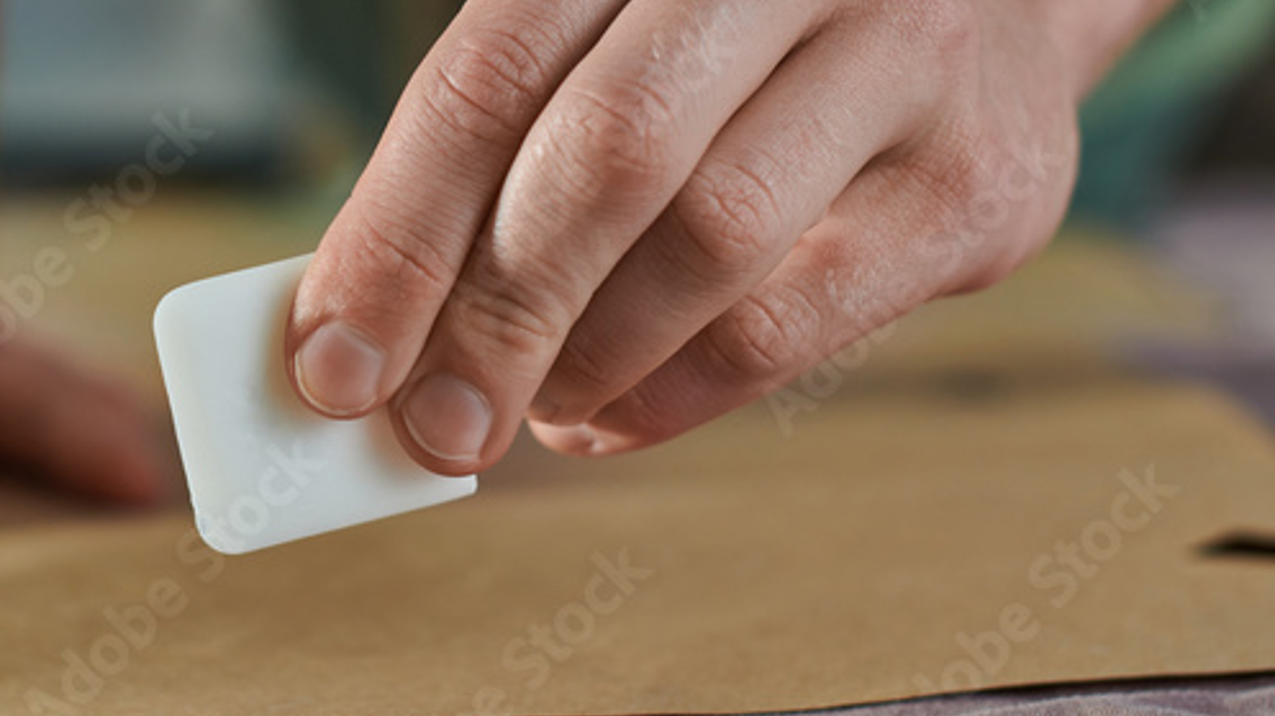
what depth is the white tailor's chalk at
38.9 centimetres
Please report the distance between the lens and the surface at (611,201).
37.1 centimetres
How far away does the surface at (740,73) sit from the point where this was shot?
37.5 centimetres
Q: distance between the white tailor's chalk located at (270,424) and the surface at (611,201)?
5.7 centimetres
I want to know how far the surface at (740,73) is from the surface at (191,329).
8.2 centimetres
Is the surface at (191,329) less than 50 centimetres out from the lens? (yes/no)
Yes
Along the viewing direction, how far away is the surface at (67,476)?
54.0 centimetres
